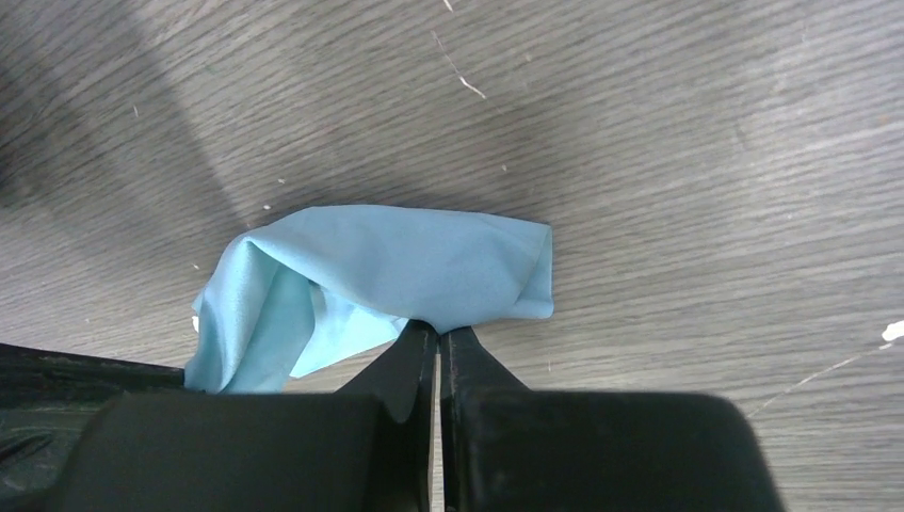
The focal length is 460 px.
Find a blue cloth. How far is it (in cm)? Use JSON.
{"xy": [405, 261], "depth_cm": 12.2}
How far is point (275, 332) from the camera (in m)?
0.136
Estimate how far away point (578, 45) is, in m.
0.106
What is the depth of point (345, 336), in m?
0.158
